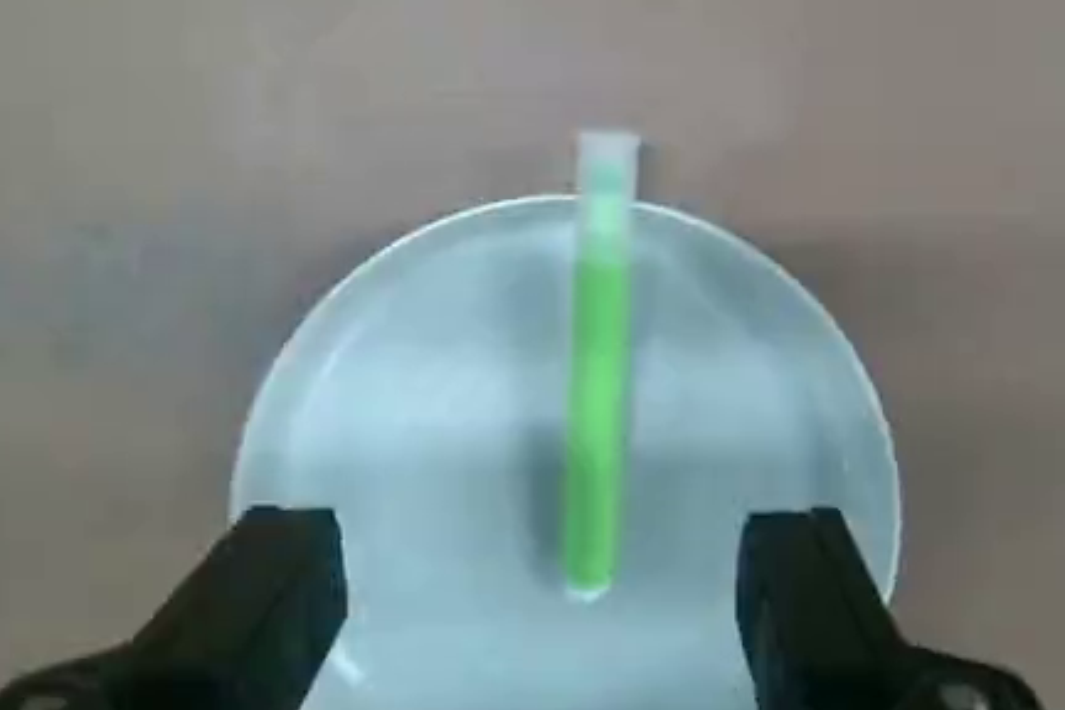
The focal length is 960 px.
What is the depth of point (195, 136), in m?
0.275
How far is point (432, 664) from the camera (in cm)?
27.9
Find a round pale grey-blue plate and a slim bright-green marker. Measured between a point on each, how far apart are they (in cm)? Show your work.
Round pale grey-blue plate: pixel (435, 486), depth: about 27.7 cm
Slim bright-green marker: pixel (602, 373), depth: about 26.8 cm
Difference in the image plane: about 6.0 cm
Depth difference = 27.7 - 26.8 = 0.9 cm
Total distance = sqrt(difference in the image plane^2 + depth difference^2) = sqrt(6.0^2 + 0.9^2) = 6.1 cm
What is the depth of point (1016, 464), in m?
0.291
